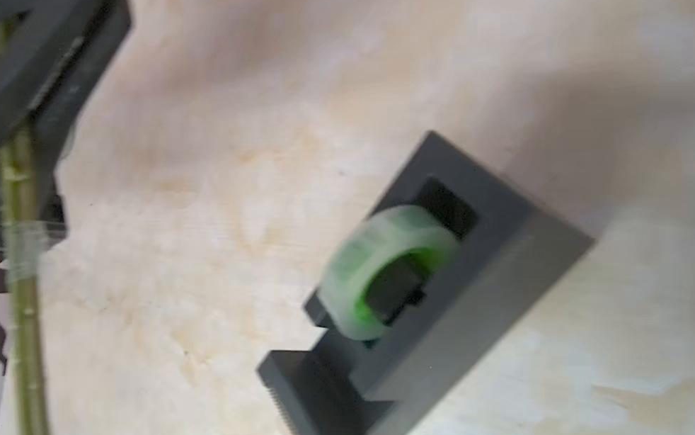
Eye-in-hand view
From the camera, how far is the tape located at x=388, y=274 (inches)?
6.3 in
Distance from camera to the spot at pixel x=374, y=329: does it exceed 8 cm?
yes
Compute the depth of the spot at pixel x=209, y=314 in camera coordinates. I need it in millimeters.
311 mm
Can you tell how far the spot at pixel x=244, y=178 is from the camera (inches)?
12.4 in
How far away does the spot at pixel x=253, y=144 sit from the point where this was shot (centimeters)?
31.6 cm
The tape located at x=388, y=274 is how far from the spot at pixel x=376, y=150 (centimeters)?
10.5 cm
